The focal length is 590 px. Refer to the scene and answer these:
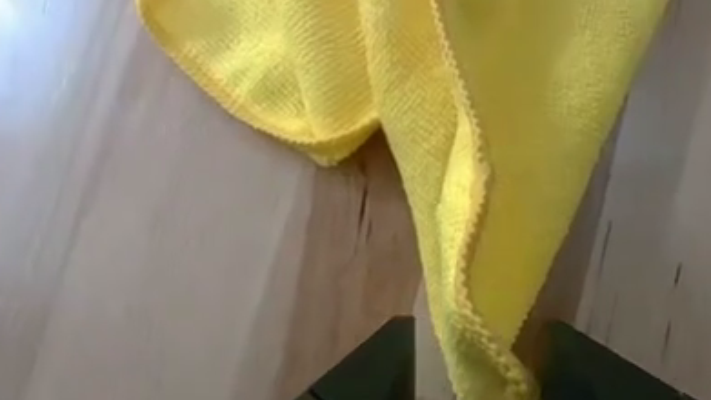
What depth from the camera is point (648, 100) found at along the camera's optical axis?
0.159m

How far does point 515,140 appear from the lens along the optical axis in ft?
0.426

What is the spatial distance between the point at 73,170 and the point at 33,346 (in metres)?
0.055

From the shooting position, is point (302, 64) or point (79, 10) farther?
point (79, 10)

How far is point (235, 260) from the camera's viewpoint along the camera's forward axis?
17.8 centimetres

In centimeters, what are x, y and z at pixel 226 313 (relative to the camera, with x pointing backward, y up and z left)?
(-17.5, -3.3, 3.7)

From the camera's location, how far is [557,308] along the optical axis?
0.151 meters

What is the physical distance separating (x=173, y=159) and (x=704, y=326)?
0.527 feet

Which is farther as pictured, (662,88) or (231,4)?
(231,4)

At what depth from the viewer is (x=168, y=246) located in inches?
7.27

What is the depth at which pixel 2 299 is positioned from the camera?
0.194m

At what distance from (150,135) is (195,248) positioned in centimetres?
4.0

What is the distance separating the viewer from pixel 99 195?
195 millimetres

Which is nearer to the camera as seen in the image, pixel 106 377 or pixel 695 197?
pixel 695 197

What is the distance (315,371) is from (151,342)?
5.1 centimetres

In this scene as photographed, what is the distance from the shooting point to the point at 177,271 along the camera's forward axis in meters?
0.182

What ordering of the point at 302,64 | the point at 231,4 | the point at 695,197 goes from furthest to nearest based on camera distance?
the point at 231,4
the point at 302,64
the point at 695,197

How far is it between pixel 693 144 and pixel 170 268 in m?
0.155

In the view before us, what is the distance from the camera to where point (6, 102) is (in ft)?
0.695

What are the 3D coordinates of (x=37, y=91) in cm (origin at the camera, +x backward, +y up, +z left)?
(-21.0, 3.5, 10.3)

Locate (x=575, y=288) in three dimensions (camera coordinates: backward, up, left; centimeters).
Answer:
(-15.1, -2.4, -5.9)

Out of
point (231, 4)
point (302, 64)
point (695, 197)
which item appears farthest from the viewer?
point (231, 4)

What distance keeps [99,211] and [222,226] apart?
0.136 feet
